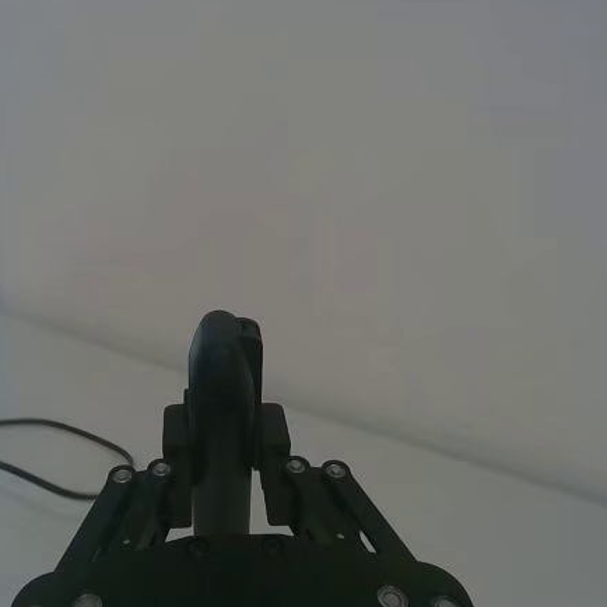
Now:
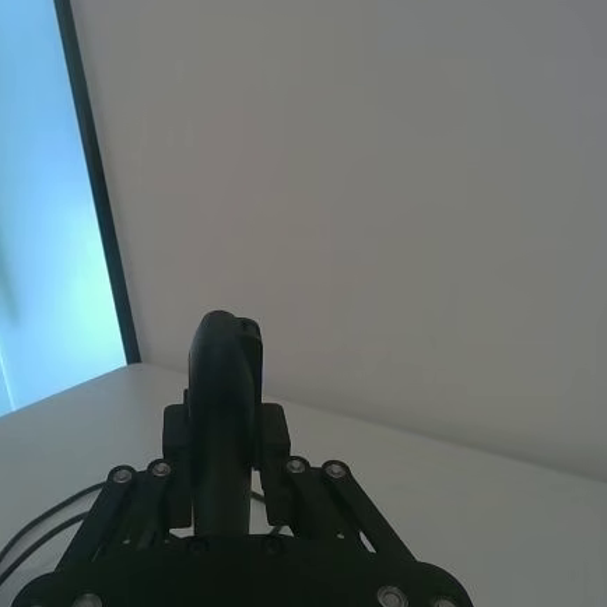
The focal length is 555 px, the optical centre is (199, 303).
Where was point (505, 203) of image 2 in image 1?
[342, 199]
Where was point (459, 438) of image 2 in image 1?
[282, 392]
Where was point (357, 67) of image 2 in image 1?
[234, 54]
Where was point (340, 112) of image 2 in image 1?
[214, 92]
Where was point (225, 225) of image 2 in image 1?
[90, 179]
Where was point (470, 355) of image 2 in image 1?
[299, 324]
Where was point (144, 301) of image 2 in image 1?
out of view
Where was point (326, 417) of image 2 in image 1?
[171, 369]
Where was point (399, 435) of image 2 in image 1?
hidden
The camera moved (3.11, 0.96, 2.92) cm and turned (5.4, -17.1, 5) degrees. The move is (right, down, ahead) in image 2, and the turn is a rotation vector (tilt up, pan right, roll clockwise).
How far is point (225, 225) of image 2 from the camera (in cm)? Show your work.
Same point in image 1: (90, 179)
Lens distortion: small
Corrected for the turn = (90, 179) rotated by (-5.4, 17.1, -5) degrees = (250, 237)
Parallax in x = 250 - 225 = 25 px
Pixels from centre = 250 - 199 = 51 px
Depth = (focal length * move right - pixels from centre * move ahead) / parallax = (555 * 3.11 - 51 * 2.92) / 25 = (1726.05 - 148.92) / 25 = 1577.13 / 25 = 63.1 cm
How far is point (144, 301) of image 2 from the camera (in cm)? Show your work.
Same point in image 1: out of view, so can't triangulate
Depth by eye ~ 81.2 cm
